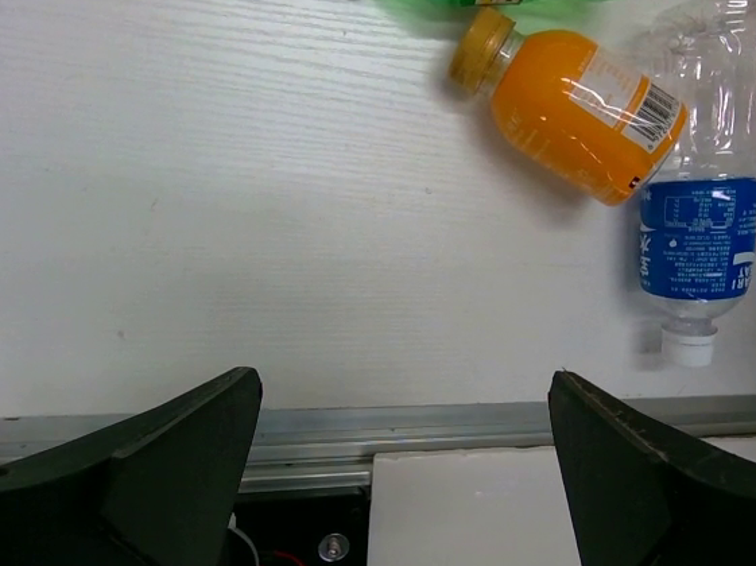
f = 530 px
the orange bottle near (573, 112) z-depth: 0.25 m
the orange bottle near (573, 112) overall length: 0.12 m
